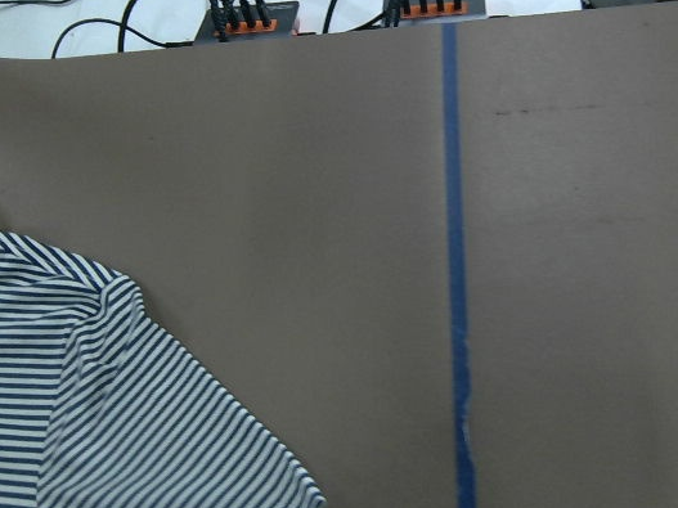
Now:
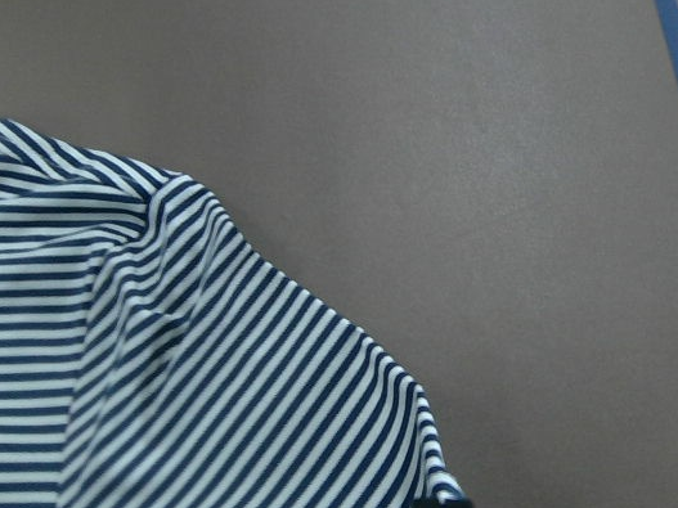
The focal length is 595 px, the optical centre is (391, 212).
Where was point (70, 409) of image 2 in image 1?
[50, 417]
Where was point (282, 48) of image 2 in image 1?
[195, 184]
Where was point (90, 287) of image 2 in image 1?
[64, 345]
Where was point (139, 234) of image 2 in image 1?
[96, 311]
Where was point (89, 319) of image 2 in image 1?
[63, 364]
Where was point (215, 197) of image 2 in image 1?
[140, 291]
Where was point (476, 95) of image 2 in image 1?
[312, 222]
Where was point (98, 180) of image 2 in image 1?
[72, 277]
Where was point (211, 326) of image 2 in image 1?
[130, 373]
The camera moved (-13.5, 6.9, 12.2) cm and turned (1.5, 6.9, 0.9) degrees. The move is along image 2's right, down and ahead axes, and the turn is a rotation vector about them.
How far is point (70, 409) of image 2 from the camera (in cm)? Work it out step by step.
Match in image 1: (50, 417)
Lens distortion: small
With the camera's turn undone = (50, 417) rotated by (-1.5, -6.9, -0.9) degrees = (-53, 459)
Disparity in x = -53 - 70 = -123 px
Pixels from centre = -53 - 391 = -444 px
Depth = (focal length * move right - pixels from centre * move ahead) / disparity = (595 * (-13.5) - (-444) * 12.2) / (-123) = (-8032.5 - (-5416.8)) / (-123) = -2615.7 / (-123) = 21.3 cm
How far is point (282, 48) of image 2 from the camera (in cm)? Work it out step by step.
Match in image 1: (195, 184)
Lens distortion: small
With the camera's turn undone = (195, 184) rotated by (-1.5, -6.9, -0.9) degrees = (112, 202)
Disparity in x = 112 - 282 = -170 px
Pixels from centre = 112 - 391 = -279 px
Depth = (focal length * move right - pixels from centre * move ahead) / disparity = (595 * (-13.5) - (-279) * 12.2) / (-170) = (-8032.5 - (-3403.8)) / (-170) = -4628.7 / (-170) = 27.2 cm
